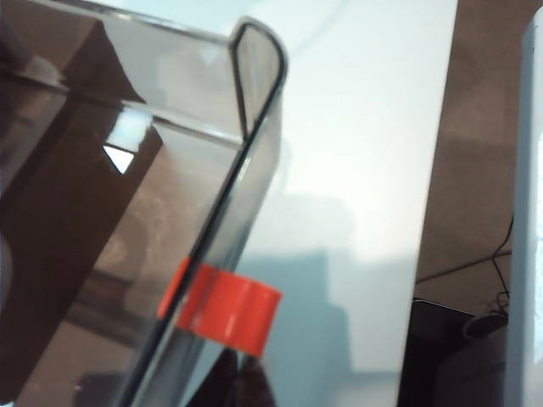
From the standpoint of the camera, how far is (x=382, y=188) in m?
0.234

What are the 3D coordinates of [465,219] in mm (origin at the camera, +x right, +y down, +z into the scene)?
(510, 40, 1058)

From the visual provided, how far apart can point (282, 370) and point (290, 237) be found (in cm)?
7.1

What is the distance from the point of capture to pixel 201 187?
23.9 centimetres

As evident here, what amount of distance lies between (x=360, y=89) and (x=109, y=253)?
7.61 inches

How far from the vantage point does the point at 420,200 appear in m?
0.229

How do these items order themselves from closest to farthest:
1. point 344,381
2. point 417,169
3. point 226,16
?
point 344,381 → point 417,169 → point 226,16

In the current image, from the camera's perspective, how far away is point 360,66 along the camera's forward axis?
275 mm

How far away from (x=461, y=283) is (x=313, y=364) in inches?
36.38

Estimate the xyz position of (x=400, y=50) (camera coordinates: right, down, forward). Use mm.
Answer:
(88, -111, 280)

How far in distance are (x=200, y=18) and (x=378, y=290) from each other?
0.243 metres

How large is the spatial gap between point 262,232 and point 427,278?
883mm

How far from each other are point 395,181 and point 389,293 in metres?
0.069

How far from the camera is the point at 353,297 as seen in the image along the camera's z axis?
208mm

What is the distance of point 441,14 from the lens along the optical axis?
29.2 centimetres

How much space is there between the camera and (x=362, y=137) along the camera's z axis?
9.84 inches

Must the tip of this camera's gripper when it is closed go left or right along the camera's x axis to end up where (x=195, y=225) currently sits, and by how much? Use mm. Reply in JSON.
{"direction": "left", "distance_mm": 40}

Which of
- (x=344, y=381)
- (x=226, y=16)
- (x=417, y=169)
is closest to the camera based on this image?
(x=344, y=381)

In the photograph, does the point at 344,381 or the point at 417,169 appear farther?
the point at 417,169

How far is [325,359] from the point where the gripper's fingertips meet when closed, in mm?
113

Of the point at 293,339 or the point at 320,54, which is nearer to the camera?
the point at 293,339

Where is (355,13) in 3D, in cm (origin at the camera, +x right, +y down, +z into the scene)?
(5.9, -14.6, 29.7)

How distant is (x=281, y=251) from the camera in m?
0.220

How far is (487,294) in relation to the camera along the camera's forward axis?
98.0cm

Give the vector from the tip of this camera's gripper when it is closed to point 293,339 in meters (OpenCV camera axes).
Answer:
(0.017, 0.032, 0.105)

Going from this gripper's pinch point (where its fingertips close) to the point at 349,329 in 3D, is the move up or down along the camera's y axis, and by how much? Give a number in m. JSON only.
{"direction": "down", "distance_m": 0.027}

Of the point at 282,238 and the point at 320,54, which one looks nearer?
the point at 282,238
